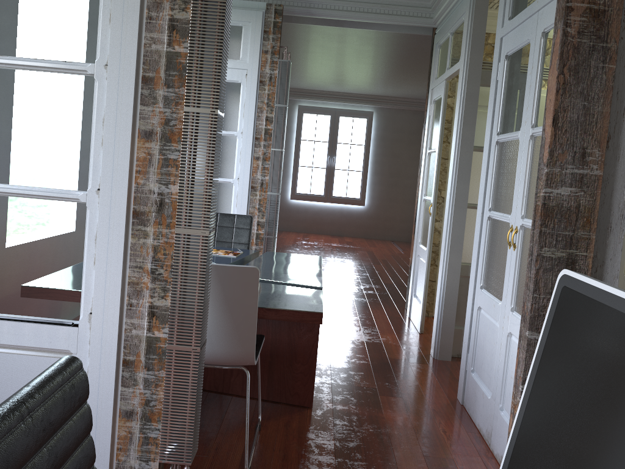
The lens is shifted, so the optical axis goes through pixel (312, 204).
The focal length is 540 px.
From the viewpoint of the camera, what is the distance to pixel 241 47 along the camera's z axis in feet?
16.0

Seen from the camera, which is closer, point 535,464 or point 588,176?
point 535,464

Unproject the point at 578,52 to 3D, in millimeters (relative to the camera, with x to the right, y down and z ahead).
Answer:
(822, -467, 1668)

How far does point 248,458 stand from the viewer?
2.45 meters

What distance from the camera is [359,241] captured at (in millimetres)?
10863

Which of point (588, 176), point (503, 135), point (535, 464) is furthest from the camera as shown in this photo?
point (503, 135)

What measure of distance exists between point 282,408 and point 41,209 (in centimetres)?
176

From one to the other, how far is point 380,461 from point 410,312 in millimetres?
2732

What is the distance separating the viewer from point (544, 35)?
2540 millimetres

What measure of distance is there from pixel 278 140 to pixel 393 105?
689cm

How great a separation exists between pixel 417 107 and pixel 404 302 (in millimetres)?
6380

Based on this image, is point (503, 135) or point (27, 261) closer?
point (27, 261)

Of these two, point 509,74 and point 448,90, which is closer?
point 509,74

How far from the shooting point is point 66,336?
73.3 inches

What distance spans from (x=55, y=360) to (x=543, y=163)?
1767mm

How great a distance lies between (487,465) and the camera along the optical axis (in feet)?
8.45

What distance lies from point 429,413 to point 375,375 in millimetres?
576

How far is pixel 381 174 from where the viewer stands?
11.5 metres

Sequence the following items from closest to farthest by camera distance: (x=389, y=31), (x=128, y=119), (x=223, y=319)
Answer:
(x=128, y=119), (x=223, y=319), (x=389, y=31)

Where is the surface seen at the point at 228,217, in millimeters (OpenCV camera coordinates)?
(-684, 104, 4403)

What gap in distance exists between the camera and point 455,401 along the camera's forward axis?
3.30 meters

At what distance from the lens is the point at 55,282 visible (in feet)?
6.13

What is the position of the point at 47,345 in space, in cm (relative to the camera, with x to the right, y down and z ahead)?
(-91, 49, 186)
